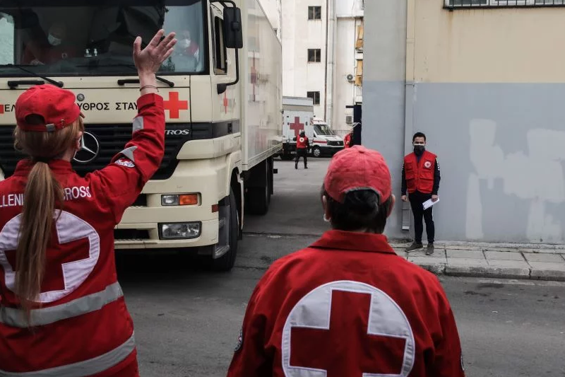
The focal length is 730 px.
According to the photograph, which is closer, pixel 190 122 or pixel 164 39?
pixel 164 39

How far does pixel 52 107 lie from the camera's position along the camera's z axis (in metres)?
2.49

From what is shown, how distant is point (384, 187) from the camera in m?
2.13

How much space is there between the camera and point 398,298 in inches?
79.2

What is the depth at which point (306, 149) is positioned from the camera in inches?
1167

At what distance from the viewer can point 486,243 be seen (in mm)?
10909

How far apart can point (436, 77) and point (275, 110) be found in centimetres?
459

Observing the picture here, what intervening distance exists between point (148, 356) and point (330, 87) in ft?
141

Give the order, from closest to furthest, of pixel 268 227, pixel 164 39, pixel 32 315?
pixel 32 315 < pixel 164 39 < pixel 268 227

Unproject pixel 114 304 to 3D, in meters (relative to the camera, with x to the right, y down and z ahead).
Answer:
(-0.61, 0.42, 2.63)

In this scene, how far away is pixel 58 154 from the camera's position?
8.32ft

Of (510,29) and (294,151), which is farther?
(294,151)

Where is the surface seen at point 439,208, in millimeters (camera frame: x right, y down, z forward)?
(2362, 296, 10987)

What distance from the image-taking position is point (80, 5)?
702 centimetres

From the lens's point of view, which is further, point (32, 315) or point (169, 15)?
point (169, 15)

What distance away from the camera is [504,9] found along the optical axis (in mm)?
10617

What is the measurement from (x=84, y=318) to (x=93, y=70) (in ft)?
15.9

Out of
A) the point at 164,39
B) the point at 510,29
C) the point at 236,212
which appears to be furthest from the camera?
the point at 510,29

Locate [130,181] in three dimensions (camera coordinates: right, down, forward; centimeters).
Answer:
(-57, -3, 269)

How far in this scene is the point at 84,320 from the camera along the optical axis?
2510 millimetres

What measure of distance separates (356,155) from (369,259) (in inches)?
11.9

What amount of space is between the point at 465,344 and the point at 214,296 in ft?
9.05

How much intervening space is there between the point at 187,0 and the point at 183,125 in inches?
49.1
